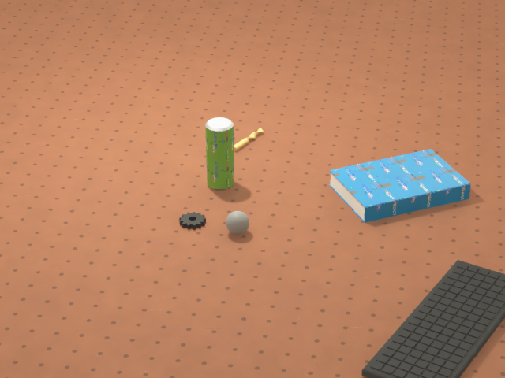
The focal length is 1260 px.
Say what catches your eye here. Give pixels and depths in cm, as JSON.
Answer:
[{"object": "book", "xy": [398, 185], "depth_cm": 236.7}, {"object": "keyboard", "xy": [444, 327], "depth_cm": 200.8}]

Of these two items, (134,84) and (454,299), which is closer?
(454,299)

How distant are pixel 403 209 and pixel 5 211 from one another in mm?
741

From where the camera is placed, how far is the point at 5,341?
2.009 metres

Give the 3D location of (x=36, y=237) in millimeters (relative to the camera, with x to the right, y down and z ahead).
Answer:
(-390, 88, 2279)

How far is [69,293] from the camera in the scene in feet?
6.970

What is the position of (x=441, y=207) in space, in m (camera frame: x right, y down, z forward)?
(0.353, 0.035, 2.360)

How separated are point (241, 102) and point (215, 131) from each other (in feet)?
1.342

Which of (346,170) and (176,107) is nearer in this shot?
(346,170)

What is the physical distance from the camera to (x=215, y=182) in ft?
7.909

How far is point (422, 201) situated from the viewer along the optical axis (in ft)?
7.691

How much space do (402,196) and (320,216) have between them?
0.156 metres

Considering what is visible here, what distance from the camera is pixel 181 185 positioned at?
2.440 meters

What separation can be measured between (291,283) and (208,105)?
71.1cm

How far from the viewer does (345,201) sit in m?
2.381

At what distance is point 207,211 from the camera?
7.723 feet

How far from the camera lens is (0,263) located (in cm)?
220.6
